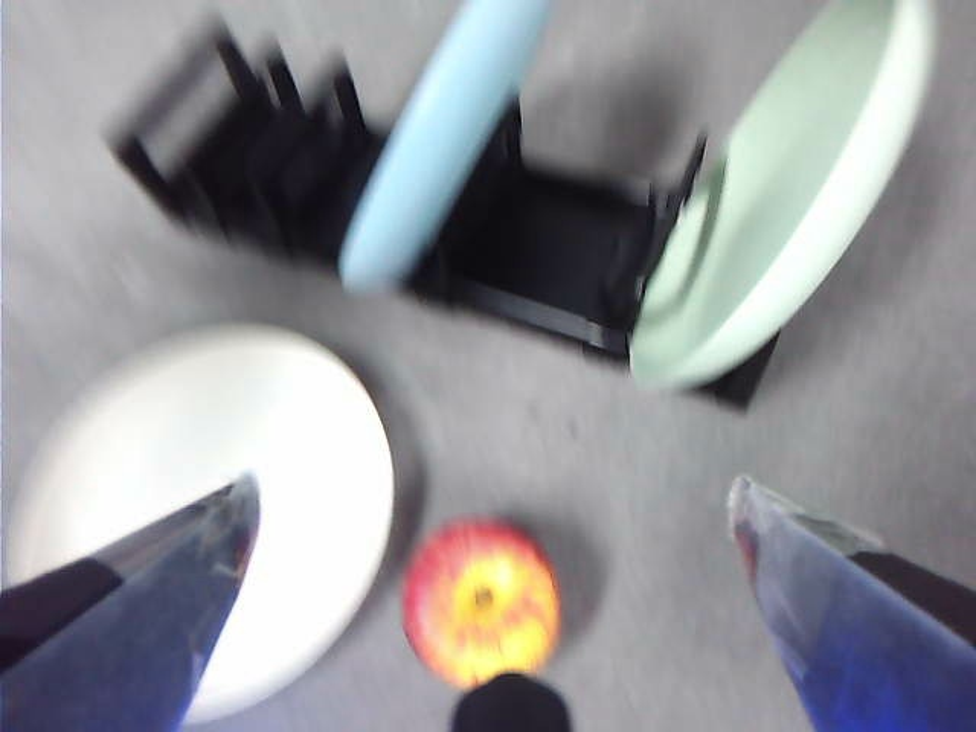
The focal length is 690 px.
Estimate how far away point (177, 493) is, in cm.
38.8
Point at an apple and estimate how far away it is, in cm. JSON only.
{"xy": [479, 587], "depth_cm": 29.1}
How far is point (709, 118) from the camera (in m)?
0.459
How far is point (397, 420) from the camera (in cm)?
39.5
